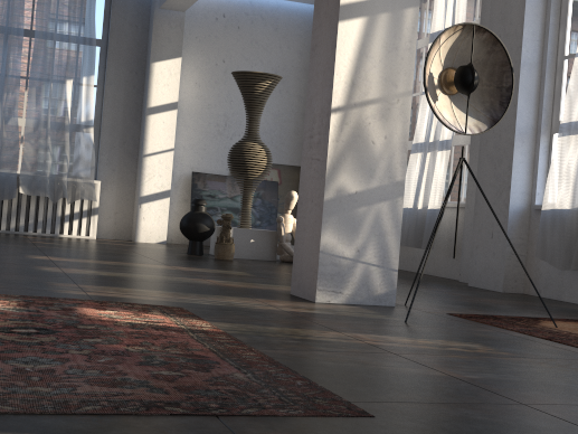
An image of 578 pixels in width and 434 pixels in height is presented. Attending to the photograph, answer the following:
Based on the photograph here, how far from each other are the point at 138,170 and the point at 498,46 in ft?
30.8

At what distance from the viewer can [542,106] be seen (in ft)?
30.9

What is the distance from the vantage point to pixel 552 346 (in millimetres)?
5099

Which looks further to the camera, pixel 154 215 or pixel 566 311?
pixel 154 215

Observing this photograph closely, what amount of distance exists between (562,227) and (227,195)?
300 inches

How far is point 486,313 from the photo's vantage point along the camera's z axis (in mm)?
6822

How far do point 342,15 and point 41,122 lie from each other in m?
8.65

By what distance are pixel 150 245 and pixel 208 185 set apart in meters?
1.81

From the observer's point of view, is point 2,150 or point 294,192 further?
point 2,150

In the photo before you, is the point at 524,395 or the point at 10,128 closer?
the point at 524,395

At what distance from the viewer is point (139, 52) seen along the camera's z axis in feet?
49.8

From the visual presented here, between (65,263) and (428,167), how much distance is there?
4.64 metres

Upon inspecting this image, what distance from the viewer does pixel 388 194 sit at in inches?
268

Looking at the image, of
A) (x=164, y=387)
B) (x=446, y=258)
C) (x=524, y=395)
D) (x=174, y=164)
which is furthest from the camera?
(x=174, y=164)

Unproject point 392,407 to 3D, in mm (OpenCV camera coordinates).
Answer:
(322, 588, 3046)

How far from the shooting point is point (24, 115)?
14.7 metres

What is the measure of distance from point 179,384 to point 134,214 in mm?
12108

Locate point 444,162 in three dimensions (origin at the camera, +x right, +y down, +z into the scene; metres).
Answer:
(1.77, -0.62, 11.16)

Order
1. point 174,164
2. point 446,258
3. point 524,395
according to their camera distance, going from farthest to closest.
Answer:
point 174,164 → point 446,258 → point 524,395

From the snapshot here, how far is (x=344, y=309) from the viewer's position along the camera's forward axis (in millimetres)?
6321

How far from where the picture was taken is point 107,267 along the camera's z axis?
28.0ft

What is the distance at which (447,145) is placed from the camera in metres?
11.2

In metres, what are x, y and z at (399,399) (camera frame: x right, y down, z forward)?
(0.36, 0.59, 3.19)
